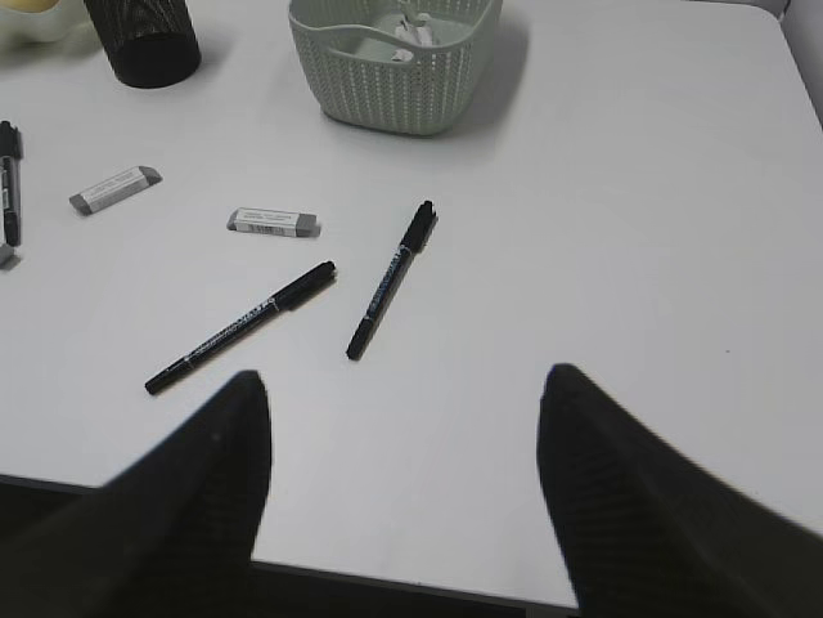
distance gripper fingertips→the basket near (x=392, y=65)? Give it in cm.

37.9 centimeters

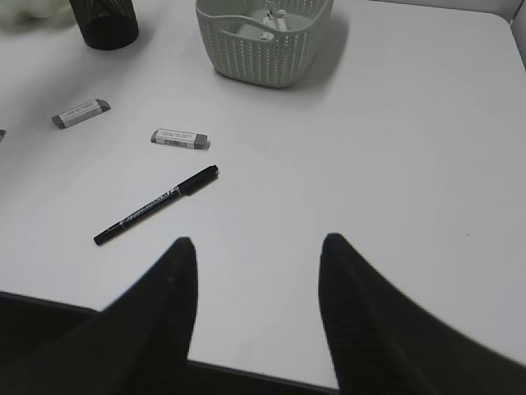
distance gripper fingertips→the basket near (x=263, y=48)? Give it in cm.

38.1 centimeters

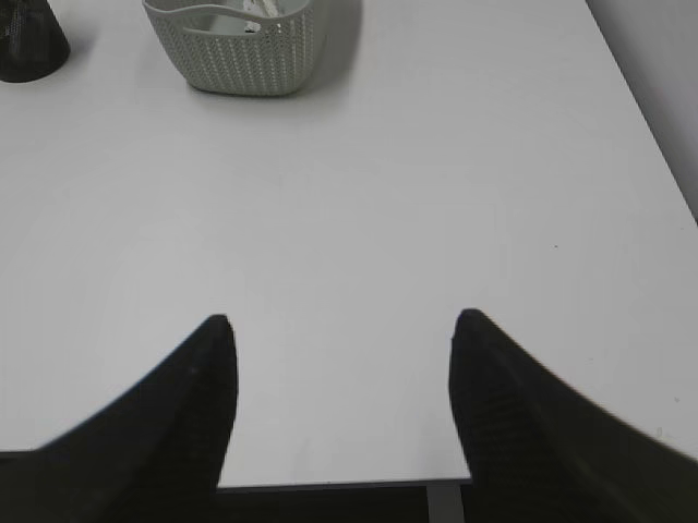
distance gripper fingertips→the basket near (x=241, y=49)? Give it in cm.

38.1 centimeters

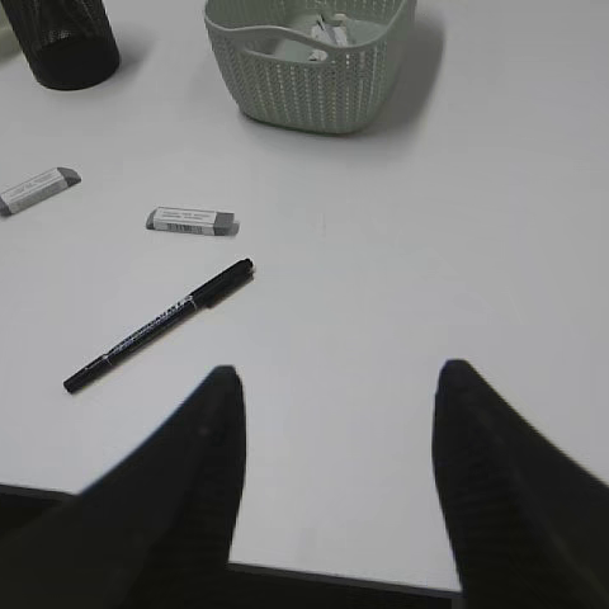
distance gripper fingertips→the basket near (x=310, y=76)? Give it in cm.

38.3 centimeters

